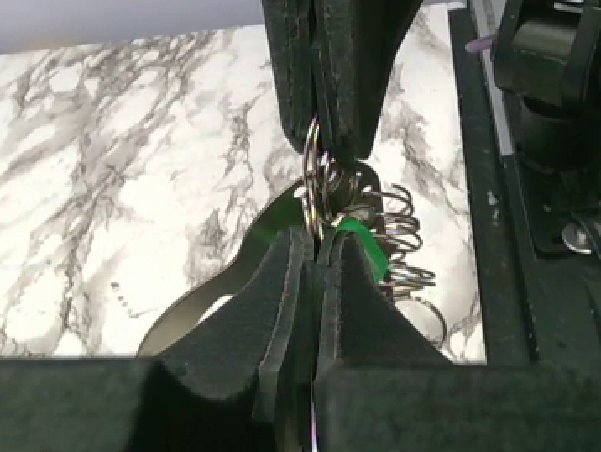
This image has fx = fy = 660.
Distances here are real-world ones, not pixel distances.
The distance of point 472,175 from point 125,205 is about 29.8 cm.
In camera coordinates, point 521,14 has a depth of 40.9 cm.
The camera's distance to point 9,32 comes out to 83.9 cm.
